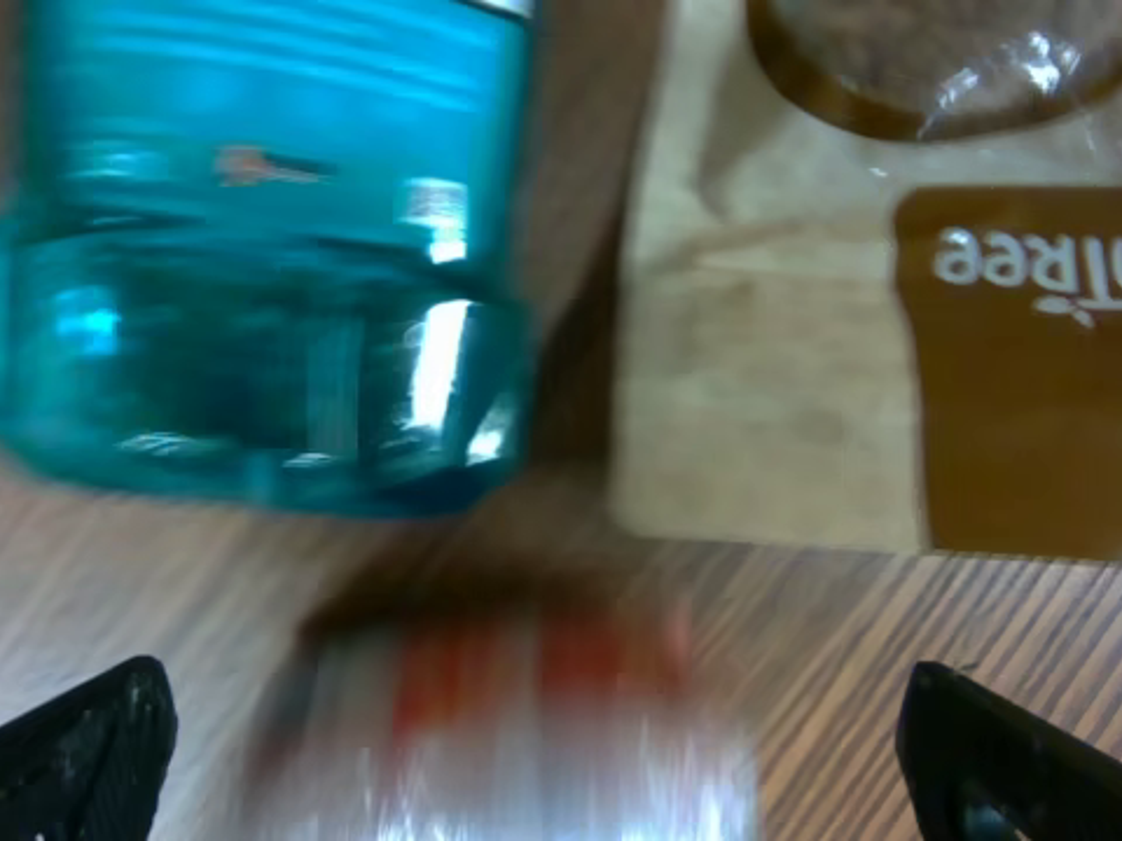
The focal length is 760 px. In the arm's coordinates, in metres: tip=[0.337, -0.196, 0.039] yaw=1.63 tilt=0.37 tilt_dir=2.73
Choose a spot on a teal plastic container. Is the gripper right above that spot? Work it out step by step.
Teal plastic container: at (239, 258)
Spot straight below the gripper: (489, 573)
Gap right in the picture ≈ -0.037 m
Gap up in the picture ≈ 0.054 m
Picture right, in the arm's axes = (cos(yaw), sin(yaw)) = (cos(1.63), sin(1.63)) = (-0.059, 0.998)
Picture up, in the arm's axes = (-sin(yaw), cos(yaw)) = (-0.998, -0.059)
Move = gap right × picture right + gap up × picture up = -0.037 × (-0.059, 0.998) + 0.054 × (-0.998, -0.059) = (-0.052, -0.040) m
Goal = tip + move = (0.337, -0.196) + (-0.052, -0.040) = (0.285, -0.236) m
Distance to move = √((-0.052)² + (-0.040)²) = 0.066 m
Lined up (within 0.02 m)? 0.066 ≥ 0.02, so no
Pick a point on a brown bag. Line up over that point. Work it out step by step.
Brown bag: at (964, 351)
Spot straight below the gripper: (489, 573)
Gap right in the picture ≈ 0.070 m
Gap up in the picture ≈ 0.043 m
Picture right, in the arm's axes = (cos(yaw), sin(yaw)) = (cos(1.63), sin(1.63)) = (-0.059, 0.998)
Picture up, in the arm's axes = (-sin(yaw), cos(yaw)) = (-0.998, -0.059)
Move = gap right × picture right + gap up × picture up = 0.070 × (-0.059, 0.998) + 0.043 × (-0.998, -0.059) = (-0.047, 0.067) m
Goal = tip + move = (0.337, -0.196) + (-0.047, 0.067) = (0.290, -0.129) m
Distance to move = √((-0.047)² + 0.067²) = 0.082 m
Lined up before moving (within 0.02 m)? 0.082 ≥ 0.02, so no
